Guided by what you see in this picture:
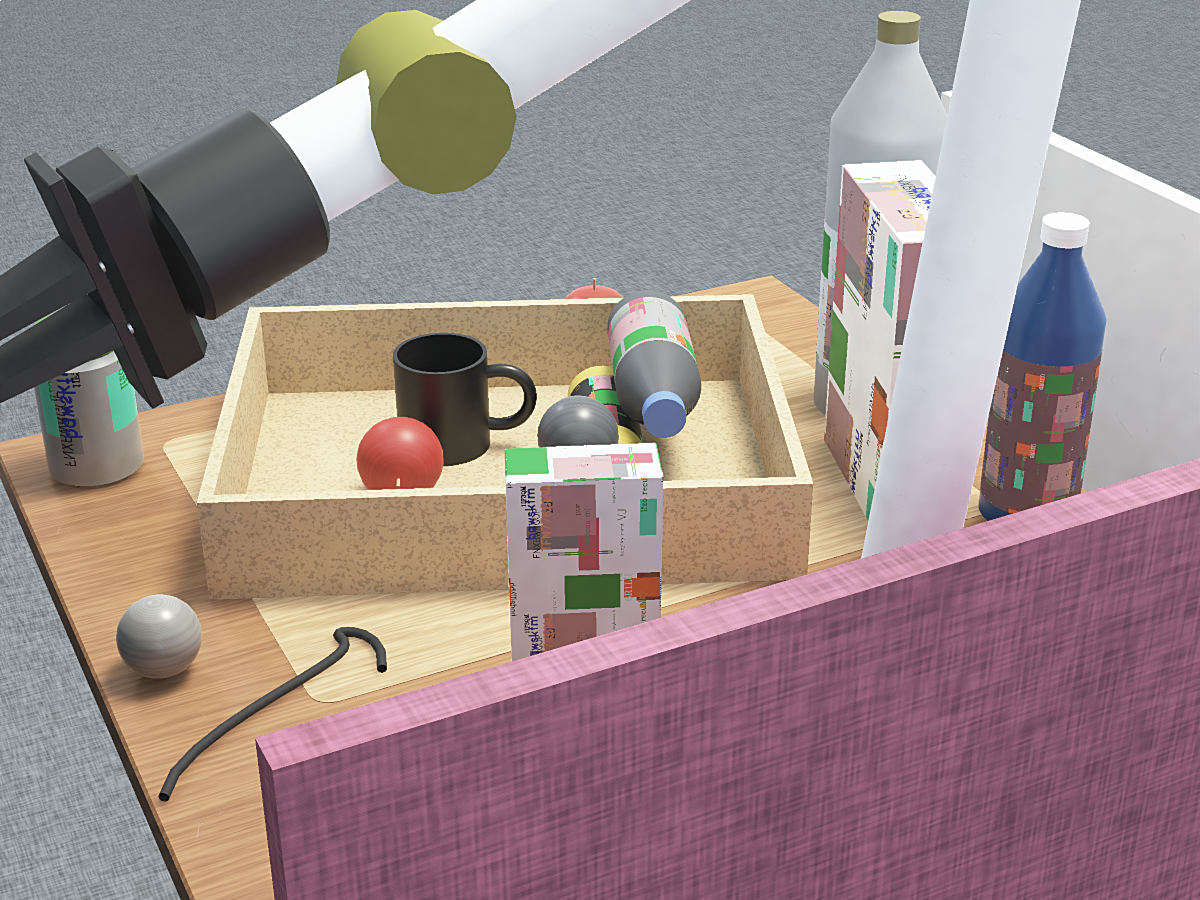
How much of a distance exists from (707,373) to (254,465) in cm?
37.2

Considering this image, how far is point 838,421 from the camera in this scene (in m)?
1.334

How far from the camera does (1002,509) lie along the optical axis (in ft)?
4.138

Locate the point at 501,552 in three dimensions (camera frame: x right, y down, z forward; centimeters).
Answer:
(-6.5, 6.8, 118.8)

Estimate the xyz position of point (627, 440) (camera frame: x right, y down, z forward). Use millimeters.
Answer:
(20, -7, 1276)

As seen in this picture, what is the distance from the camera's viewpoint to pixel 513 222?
12.577 ft

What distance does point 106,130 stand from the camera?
14.284 ft

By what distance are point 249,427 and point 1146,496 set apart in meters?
0.750

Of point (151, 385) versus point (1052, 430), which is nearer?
point (151, 385)

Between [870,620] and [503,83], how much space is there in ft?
0.871

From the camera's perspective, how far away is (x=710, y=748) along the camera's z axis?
0.709m

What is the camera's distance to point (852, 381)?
4.228ft

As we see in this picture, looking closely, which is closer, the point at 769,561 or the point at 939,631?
the point at 939,631

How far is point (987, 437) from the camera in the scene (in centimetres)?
126.2

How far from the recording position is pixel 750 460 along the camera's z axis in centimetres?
134.8

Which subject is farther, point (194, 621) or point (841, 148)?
point (841, 148)

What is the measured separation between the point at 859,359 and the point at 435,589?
0.339 meters
